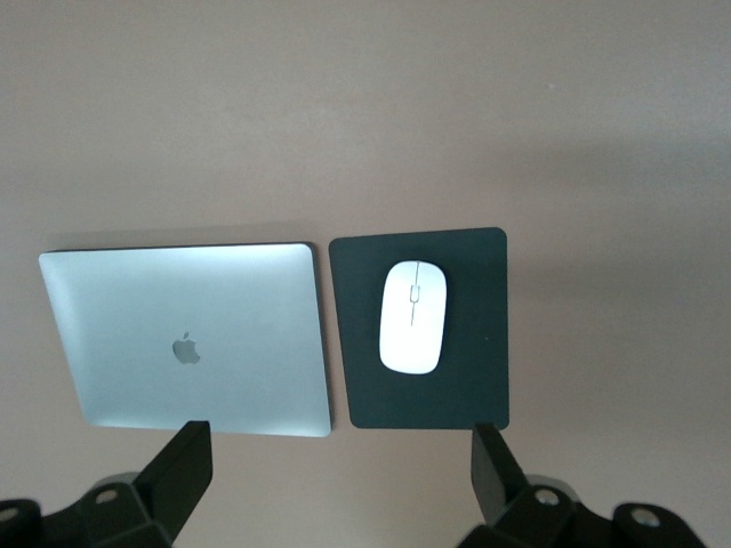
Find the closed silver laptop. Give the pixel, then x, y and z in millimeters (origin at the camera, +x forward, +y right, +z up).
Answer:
(189, 343), at (466, -190, -68)

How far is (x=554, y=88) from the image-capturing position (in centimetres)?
35.7

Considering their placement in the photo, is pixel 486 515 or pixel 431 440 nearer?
pixel 486 515

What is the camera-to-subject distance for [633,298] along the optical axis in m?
0.394

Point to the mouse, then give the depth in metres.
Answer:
(414, 317), 0.414 metres

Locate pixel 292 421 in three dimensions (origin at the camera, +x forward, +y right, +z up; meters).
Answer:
(0.475, -0.082, -0.154)

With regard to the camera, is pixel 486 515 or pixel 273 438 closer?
pixel 486 515

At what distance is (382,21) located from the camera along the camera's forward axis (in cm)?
36.2

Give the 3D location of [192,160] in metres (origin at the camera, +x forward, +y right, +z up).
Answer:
(0.420, -0.168, 0.113)

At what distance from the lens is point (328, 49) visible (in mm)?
374

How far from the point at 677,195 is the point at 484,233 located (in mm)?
159

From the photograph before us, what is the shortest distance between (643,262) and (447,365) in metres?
0.199

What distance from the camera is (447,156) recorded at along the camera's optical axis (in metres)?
0.385

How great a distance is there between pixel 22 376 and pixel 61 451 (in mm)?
108

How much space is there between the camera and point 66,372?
0.515m

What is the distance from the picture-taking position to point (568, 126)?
1.191ft

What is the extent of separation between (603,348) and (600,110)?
21.2cm

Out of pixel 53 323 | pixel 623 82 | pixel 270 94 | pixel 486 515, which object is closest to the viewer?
pixel 486 515

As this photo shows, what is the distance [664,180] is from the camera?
1.192 feet
